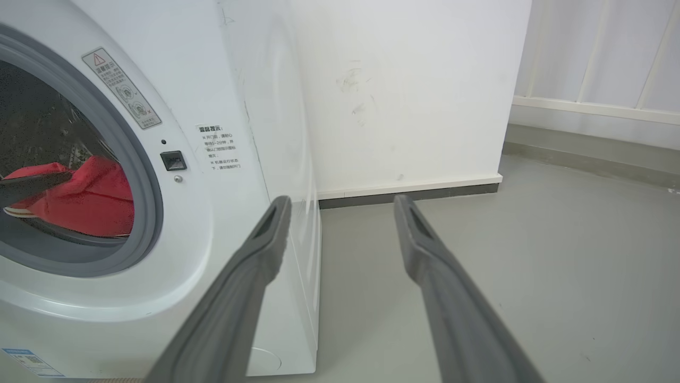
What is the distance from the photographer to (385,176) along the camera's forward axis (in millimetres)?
991

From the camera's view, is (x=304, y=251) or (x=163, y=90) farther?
(x=304, y=251)

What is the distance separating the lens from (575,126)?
1.26 m

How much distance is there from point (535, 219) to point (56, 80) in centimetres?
115.3

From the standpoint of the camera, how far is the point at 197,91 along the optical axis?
0.24 metres

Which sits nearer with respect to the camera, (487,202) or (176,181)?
(176,181)

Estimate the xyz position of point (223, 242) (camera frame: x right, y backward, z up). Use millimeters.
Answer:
(-146, -330, -71)

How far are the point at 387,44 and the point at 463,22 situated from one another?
8.95 inches

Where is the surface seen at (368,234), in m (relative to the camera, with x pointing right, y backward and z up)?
(0.101, -0.895, -0.164)

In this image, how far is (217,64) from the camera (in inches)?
9.10

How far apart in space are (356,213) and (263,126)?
0.74m

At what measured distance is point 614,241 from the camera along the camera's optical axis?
74.4cm

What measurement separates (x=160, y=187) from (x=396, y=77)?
73.1 cm

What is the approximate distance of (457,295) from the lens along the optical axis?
0.230 ft

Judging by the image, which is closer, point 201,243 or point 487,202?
point 201,243

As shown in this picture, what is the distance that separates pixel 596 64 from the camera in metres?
1.09

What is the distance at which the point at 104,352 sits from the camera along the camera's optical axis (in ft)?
1.50
